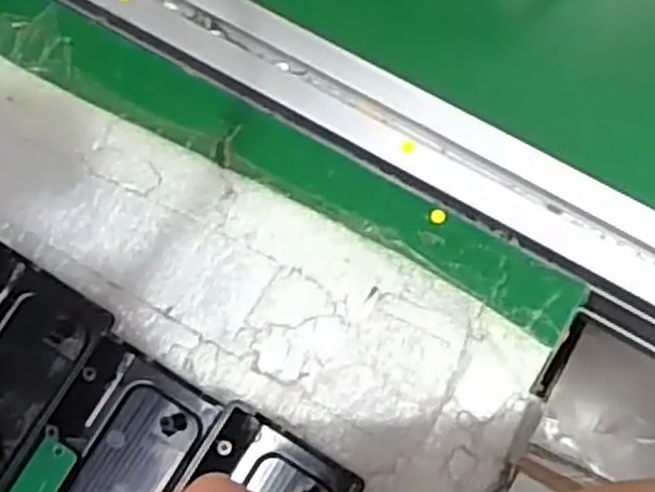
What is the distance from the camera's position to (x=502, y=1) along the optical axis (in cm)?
47.2

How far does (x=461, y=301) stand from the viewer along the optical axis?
1.295 feet

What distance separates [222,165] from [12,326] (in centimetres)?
12.7

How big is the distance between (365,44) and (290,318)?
15.9 cm

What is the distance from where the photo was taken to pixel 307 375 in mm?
386

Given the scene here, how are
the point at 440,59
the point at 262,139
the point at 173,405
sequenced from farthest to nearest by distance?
the point at 440,59, the point at 262,139, the point at 173,405

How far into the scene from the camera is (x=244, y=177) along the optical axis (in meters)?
0.411

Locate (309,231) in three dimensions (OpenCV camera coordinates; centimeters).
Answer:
(-0.9, -0.6, 40.2)

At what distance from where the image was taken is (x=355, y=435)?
14.86 inches

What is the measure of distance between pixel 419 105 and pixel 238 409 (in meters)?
0.179

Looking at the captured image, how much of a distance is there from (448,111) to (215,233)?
13.3 centimetres

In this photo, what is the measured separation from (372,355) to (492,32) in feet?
0.645

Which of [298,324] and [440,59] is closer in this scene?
[298,324]

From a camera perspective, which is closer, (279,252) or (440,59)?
(279,252)

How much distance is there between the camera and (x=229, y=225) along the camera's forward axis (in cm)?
40.3

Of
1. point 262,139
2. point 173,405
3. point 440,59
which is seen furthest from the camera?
point 440,59

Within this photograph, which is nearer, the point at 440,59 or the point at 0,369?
the point at 0,369

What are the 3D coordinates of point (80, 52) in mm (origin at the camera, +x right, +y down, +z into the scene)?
(-129, -100, 440)

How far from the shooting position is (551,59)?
471 mm

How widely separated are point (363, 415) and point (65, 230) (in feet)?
0.553

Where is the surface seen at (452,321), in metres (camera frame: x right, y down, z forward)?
(0.057, 0.035, 0.389)

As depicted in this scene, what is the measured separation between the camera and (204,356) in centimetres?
38.9

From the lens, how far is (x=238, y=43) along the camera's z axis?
1.461 ft
